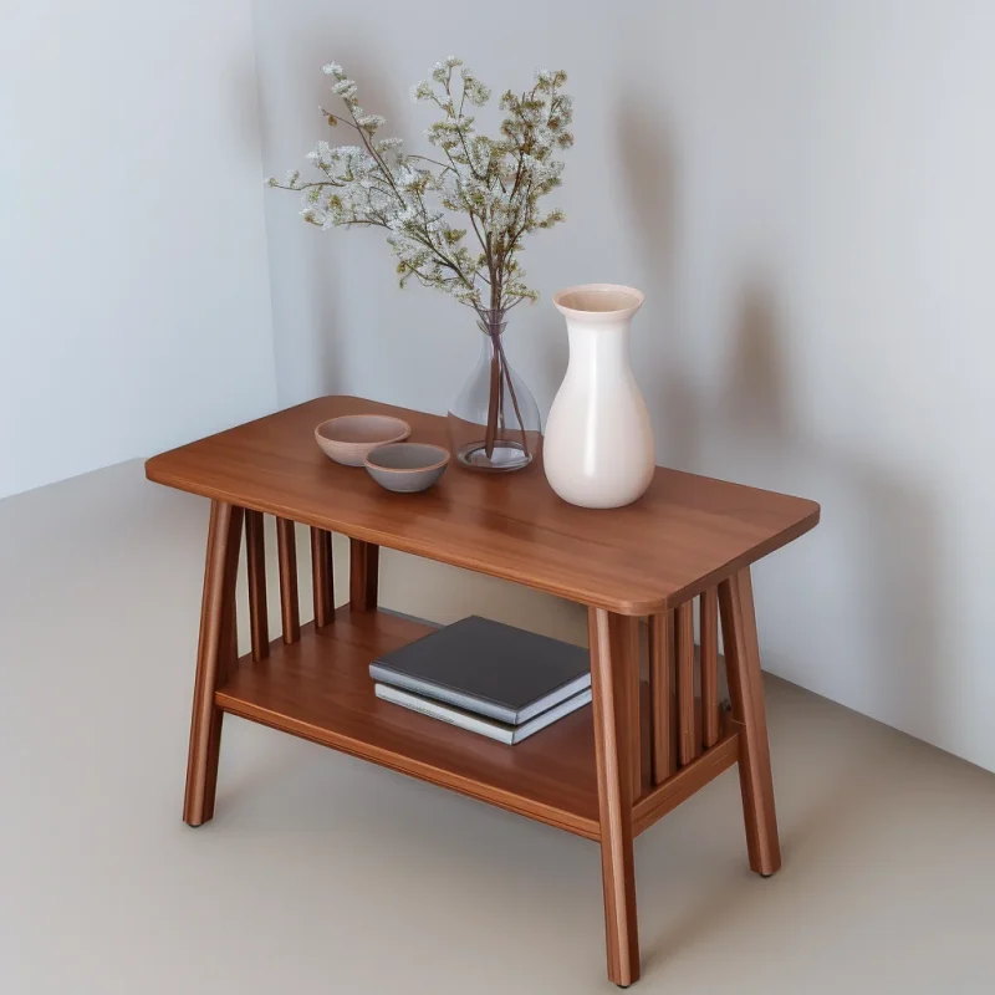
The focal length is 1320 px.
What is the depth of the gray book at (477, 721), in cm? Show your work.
Endpoints: (375, 695), (591, 700)
True size ~ 33.0 cm
Apparent size = sqrt((591 - 375)**2 + (700 - 695)**2) = 216 px
Depth = focal length * true size / apparent size = 1320 * 33.0 / 216 = 201.7 cm
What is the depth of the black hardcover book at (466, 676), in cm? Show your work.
Endpoints: (369, 667), (589, 683)
True size ~ 34.9 cm
Apparent size = sqrt((589 - 369)**2 + (683 - 667)**2) = 221 px
Depth = focal length * true size / apparent size = 1320 * 34.9 / 221 = 208.5 cm
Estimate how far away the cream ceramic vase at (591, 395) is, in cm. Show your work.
Endpoints: (598, 284), (598, 508)
True size ~ 31.1 cm
Apparent size = 508 - 284 = 224 px
Depth = focal length * true size / apparent size = 1320 * 31.1 / 224 = 183.3 cm
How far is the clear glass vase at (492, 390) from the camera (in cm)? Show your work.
Endpoints: (490, 318), (513, 471)
True size ~ 23.5 cm
Apparent size = sqrt((513 - 490)**2 + (471 - 318)**2) = 155 px
Depth = focal length * true size / apparent size = 1320 * 23.5 / 155 = 200.1 cm
